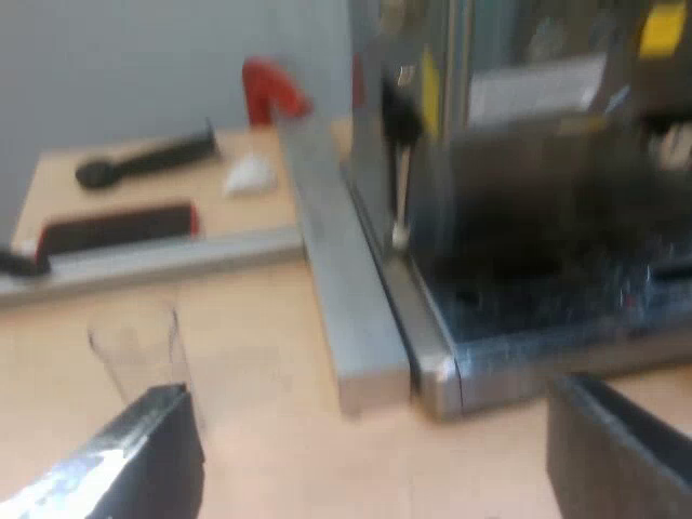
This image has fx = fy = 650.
| long grey metal rail in frame | yes |
| steel espresso machine (x, y) | (519, 162) |
| the black rod-shaped handle located at (146, 160) farther than the point at (664, 171) by | 132 mm |
| depth of the point at (573, 287) | 492 mm |
